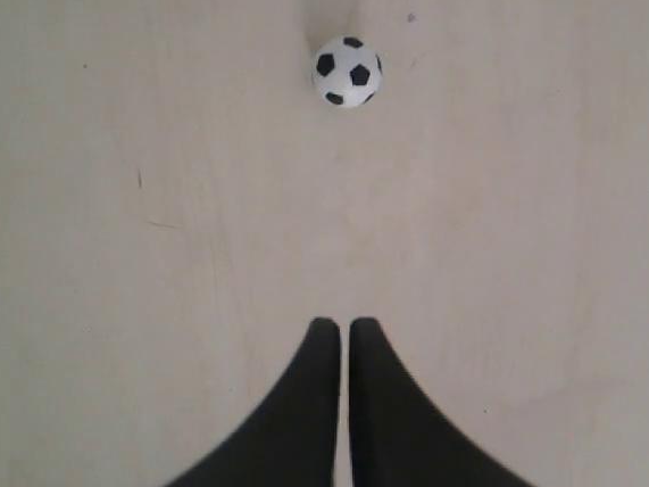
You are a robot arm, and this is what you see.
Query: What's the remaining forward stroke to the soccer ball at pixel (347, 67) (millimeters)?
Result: About 169 mm, forward only.
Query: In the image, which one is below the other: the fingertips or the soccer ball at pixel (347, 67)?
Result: In the image, the fingertips are below the soccer ball at pixel (347, 67).
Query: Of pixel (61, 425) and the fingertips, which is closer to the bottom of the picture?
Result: Pixel (61, 425) is nearer the bottom of the picture than the fingertips.
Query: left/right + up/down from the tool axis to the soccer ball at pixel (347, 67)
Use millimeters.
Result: 1 mm to the left and 42 mm up should do it.
